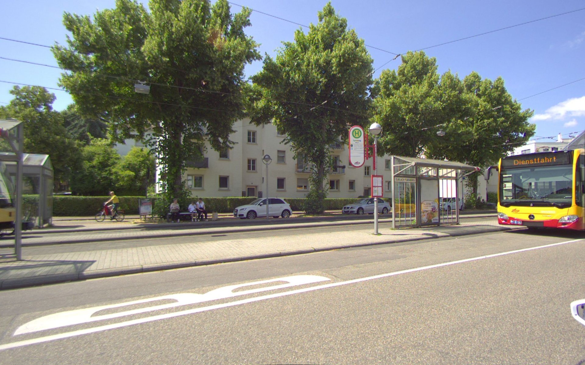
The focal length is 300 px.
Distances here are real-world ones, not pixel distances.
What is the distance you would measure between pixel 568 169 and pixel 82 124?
52022 millimetres

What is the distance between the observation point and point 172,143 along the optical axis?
688 inches

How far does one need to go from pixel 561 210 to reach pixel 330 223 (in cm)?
831

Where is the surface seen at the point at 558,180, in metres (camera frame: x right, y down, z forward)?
(10.13, -0.14, 11.51)

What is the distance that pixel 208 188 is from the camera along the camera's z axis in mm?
29323

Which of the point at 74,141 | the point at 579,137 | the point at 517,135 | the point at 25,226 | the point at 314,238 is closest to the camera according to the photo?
the point at 314,238

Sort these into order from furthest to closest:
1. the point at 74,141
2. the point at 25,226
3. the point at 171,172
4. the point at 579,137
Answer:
1. the point at 579,137
2. the point at 74,141
3. the point at 171,172
4. the point at 25,226

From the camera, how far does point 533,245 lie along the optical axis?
8.27 m

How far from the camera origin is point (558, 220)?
33.6ft

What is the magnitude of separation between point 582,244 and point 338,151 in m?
29.7

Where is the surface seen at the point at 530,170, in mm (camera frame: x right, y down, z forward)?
(8809, -521, 11184)

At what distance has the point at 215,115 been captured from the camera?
18140 millimetres

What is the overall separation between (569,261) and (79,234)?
13399 mm

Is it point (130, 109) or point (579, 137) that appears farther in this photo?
point (579, 137)

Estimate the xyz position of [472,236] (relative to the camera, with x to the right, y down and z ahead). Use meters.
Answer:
(5.84, 1.65, 9.87)

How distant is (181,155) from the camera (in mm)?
17396

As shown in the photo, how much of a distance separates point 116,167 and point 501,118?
4388 centimetres

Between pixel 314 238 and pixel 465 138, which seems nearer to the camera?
pixel 314 238

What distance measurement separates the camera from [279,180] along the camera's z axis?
112 ft

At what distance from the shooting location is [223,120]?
18.4 meters

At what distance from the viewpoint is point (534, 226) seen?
13054 millimetres

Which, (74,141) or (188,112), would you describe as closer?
(188,112)

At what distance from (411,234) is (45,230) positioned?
1382 cm
